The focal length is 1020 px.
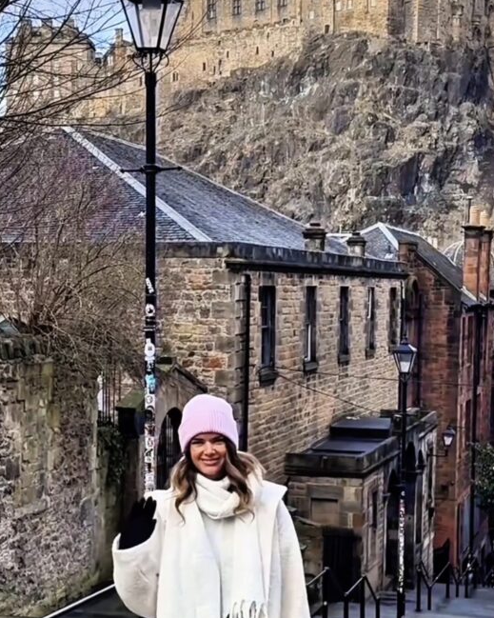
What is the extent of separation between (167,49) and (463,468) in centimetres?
2653

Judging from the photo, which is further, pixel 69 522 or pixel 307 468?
pixel 307 468

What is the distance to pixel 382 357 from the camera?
25.4 meters

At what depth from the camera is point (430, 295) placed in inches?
1199

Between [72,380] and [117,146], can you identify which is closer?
[72,380]

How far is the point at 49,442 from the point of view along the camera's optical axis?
1089 centimetres

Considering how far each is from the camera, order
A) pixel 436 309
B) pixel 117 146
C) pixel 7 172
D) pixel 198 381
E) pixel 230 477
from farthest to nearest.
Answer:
pixel 436 309 > pixel 117 146 > pixel 198 381 > pixel 7 172 > pixel 230 477

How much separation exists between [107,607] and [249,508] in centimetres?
769

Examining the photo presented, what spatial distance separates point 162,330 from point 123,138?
19.9ft

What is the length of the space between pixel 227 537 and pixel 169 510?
22 cm

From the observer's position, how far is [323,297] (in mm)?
20837

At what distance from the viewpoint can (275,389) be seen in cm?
1848

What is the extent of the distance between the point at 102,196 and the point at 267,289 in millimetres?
3287

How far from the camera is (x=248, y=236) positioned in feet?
63.0

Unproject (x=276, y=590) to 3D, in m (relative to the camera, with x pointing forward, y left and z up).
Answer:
(3.62, -0.10, -1.00)

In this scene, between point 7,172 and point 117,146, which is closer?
point 7,172

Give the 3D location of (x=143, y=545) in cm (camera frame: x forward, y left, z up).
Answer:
(362, 37, -84)

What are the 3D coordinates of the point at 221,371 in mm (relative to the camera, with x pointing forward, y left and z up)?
(16508, 415, -1015)

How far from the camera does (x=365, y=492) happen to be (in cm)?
1885

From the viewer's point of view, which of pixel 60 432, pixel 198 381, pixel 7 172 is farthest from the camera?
pixel 198 381

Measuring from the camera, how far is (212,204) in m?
20.1

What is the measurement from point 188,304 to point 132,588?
12.9m

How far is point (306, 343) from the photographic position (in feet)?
65.6
